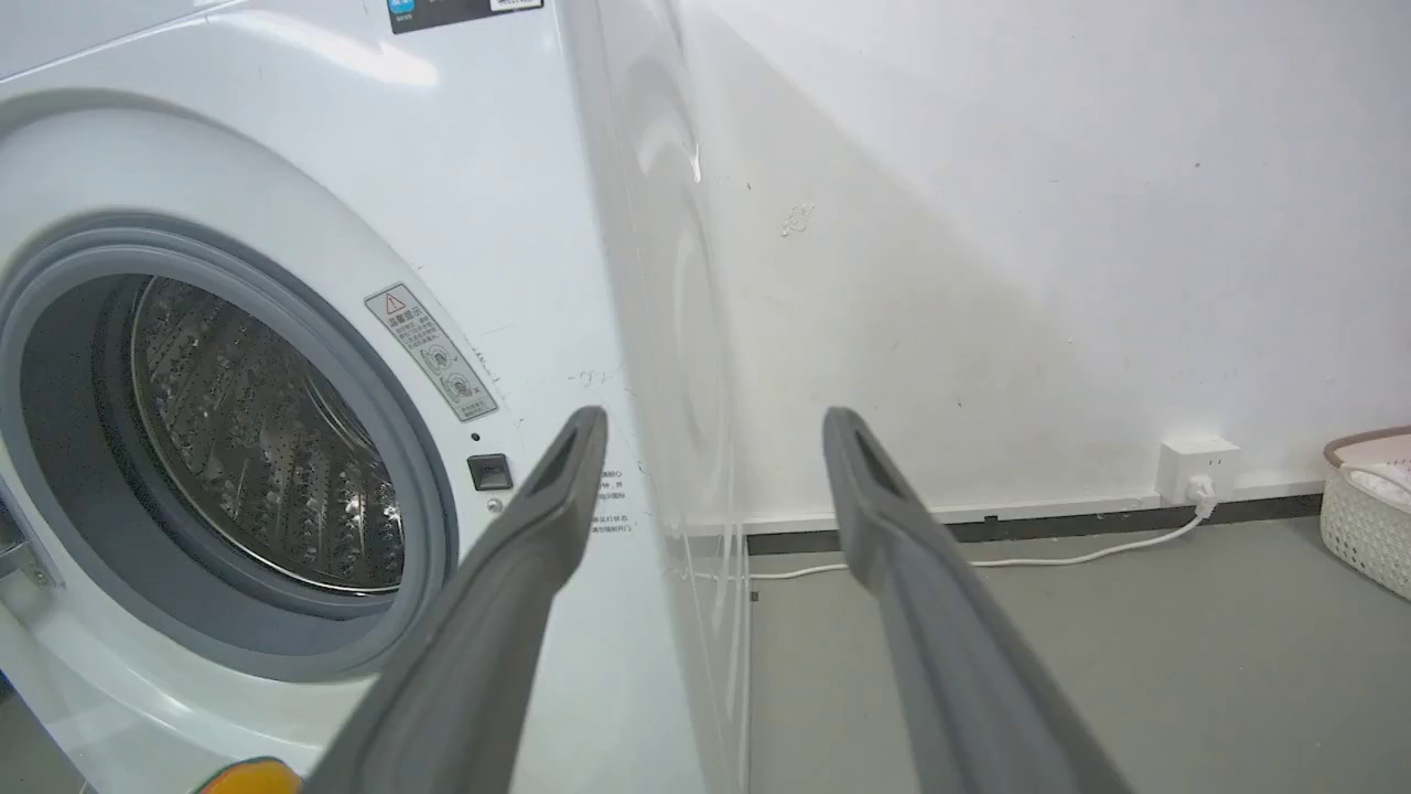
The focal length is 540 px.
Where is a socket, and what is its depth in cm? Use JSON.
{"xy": [1207, 455], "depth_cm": 80.4}
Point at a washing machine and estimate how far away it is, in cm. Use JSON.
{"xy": [355, 213], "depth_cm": 25.1}
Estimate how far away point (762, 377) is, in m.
0.81
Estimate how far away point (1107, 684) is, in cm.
63.1
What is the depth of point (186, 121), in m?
0.26
